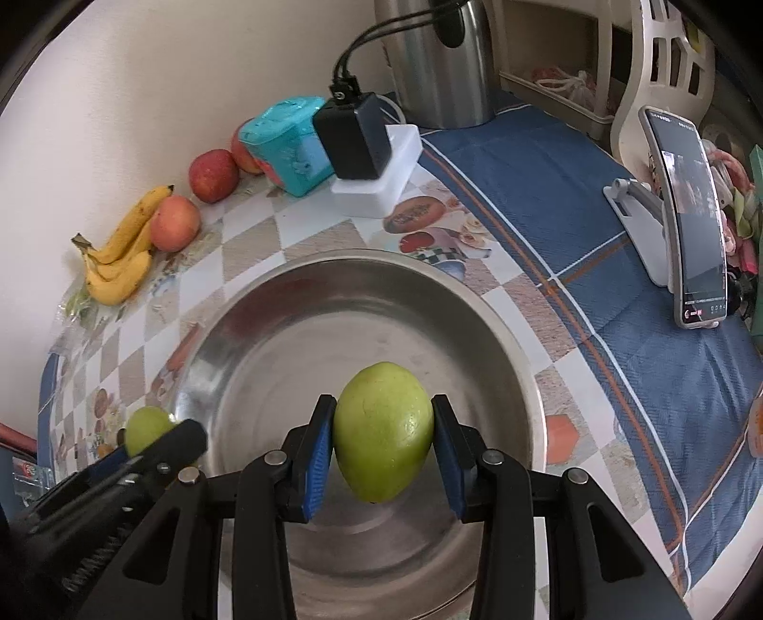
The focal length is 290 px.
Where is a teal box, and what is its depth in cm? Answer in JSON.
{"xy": [282, 139], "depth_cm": 20.6}
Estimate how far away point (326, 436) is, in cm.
9.7
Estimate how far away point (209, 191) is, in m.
0.295
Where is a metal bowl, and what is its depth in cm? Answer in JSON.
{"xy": [329, 315], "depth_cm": 19.6}
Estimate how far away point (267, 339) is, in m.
0.200
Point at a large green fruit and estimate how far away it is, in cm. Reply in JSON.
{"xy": [382, 416], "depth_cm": 9.6}
